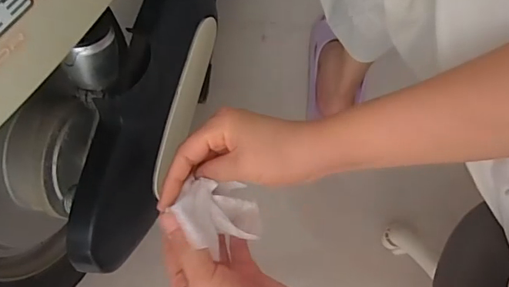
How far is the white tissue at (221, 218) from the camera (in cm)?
33.0
